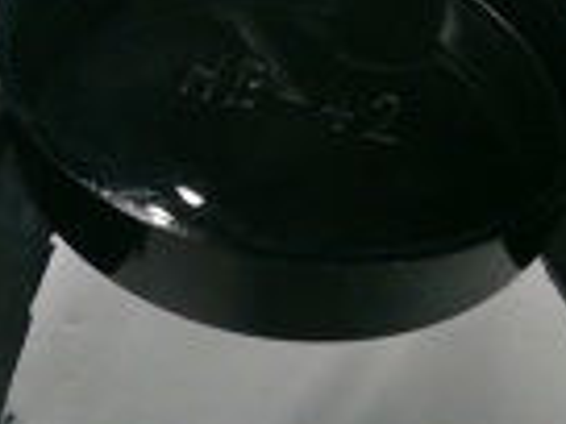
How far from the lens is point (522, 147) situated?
0.293 ft

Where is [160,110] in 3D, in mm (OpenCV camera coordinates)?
(-13, -10, 91)

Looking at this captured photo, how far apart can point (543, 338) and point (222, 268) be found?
0.086 m

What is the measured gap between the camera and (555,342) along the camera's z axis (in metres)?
0.140

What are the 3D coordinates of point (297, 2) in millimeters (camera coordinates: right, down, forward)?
(1, -23, 96)

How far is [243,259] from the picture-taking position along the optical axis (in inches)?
2.65

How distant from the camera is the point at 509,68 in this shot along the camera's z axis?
9.3 cm

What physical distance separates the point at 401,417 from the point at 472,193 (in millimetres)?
59

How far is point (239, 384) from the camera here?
0.463ft

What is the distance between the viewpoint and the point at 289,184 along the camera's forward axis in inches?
3.44

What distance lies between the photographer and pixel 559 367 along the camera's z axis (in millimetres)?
138

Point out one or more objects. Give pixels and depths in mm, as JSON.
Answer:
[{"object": "round black plastic cap", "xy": [301, 85], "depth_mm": 92}]

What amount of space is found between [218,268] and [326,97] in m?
0.029

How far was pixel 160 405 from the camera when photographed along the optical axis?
0.462 feet

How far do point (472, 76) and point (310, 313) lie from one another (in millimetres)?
35
